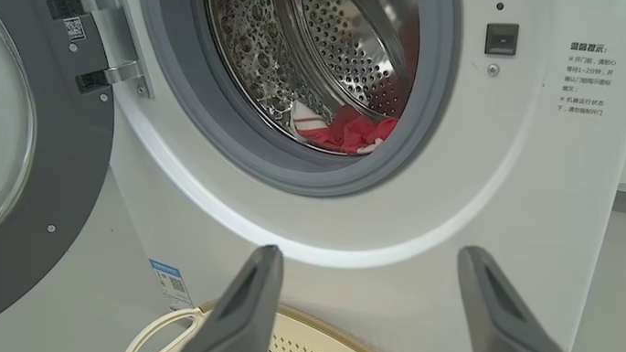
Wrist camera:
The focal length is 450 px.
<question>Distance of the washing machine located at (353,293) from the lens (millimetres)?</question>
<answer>459 mm.</answer>
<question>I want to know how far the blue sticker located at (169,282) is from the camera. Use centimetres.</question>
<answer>64.4 cm.</answer>
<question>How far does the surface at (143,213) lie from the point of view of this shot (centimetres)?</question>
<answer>59.3 cm.</answer>
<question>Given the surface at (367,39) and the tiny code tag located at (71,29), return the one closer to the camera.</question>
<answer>The tiny code tag located at (71,29).</answer>
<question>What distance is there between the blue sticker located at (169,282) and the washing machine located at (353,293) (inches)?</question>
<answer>12.1 in.</answer>
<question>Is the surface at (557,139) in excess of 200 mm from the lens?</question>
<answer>Yes.</answer>
